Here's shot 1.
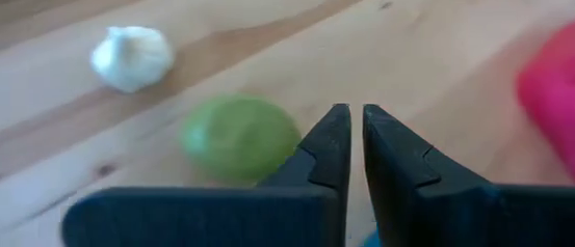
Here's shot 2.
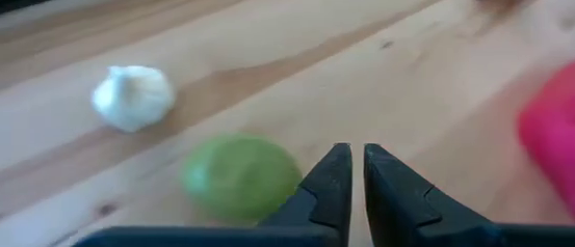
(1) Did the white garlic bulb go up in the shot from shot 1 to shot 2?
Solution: no
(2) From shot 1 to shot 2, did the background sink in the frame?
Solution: yes
